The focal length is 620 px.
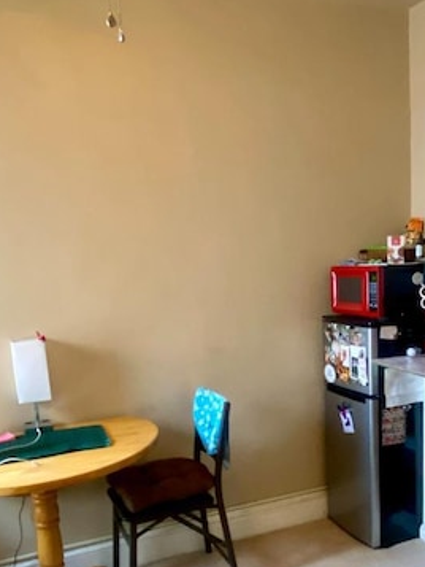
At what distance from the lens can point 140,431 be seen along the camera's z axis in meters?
2.72

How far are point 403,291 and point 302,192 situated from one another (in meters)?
0.75

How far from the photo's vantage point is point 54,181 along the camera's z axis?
2.96m

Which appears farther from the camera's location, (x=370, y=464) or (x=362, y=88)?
(x=362, y=88)

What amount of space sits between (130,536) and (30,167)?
1614mm

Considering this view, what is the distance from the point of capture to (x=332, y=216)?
336 cm

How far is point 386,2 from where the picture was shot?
135 inches

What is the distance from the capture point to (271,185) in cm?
326

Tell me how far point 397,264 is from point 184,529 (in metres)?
1.72

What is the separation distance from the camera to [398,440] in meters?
2.87

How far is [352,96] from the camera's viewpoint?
3.41 m

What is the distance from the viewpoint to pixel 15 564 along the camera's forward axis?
9.38 ft

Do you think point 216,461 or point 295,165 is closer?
point 216,461

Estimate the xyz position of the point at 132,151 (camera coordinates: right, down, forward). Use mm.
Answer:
(-333, -573, 3056)

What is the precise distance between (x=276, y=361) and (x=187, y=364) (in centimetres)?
48

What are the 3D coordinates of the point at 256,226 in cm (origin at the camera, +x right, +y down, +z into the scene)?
(24, -27, 323)

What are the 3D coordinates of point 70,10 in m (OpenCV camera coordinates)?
(-0.56, -1.12, 2.97)

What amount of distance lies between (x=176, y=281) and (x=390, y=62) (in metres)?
1.70

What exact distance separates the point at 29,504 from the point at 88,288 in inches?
39.9

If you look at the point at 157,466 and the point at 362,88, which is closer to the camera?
the point at 157,466

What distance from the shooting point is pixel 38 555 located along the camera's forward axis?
268 centimetres
